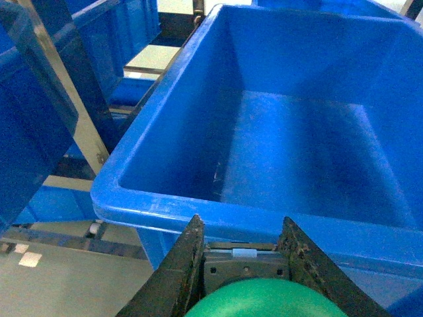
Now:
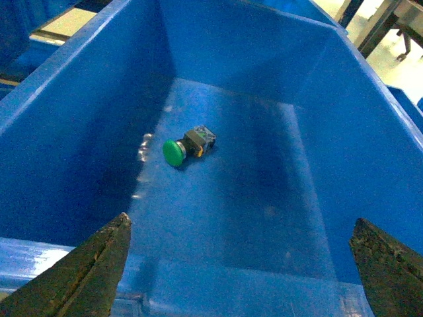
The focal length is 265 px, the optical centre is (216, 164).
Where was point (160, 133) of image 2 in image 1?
[238, 138]
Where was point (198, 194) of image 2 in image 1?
[279, 190]
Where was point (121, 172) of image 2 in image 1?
[208, 173]
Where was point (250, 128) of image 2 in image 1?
[321, 130]
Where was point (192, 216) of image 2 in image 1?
[275, 209]
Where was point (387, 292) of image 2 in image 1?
on the gripper
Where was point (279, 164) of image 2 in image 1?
[356, 161]
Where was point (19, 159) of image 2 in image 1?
[156, 149]
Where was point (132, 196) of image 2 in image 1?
[220, 192]
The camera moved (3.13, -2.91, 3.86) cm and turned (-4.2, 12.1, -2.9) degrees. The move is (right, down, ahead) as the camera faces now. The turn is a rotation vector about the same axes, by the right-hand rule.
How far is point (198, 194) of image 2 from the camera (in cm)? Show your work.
Same point in image 1: (279, 190)
Lens distortion: small
Corrected for the turn = (279, 190) rotated by (4.2, -12.1, 2.9) degrees = (221, 172)
Parallax in x = 221 - 198 = 23 px
Pixels from centre = 221 - 216 = 5 px
Depth = (focal length · move right - pixels from centre · move ahead) / parallax = (265 · 3.13 - 5 · 3.86) / 23 = (829.45 - 19.3) / 23 = 810.15 / 23 = 35.2 cm
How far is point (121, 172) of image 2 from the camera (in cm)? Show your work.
Same point in image 1: (208, 173)
Lens distortion: small
Corrected for the turn = (208, 173) rotated by (4.2, -12.1, 2.9) degrees = (151, 152)
Parallax in x = 151 - 121 = 30 px
Pixels from centre = 151 - 216 = -65 px
Depth = (focal length · move right - pixels from centre · move ahead) / parallax = (265 · 3.13 - (-65) · 3.86) / 30 = (829.45 - (-250.9)) / 30 = 1080.35 / 30 = 36.0 cm
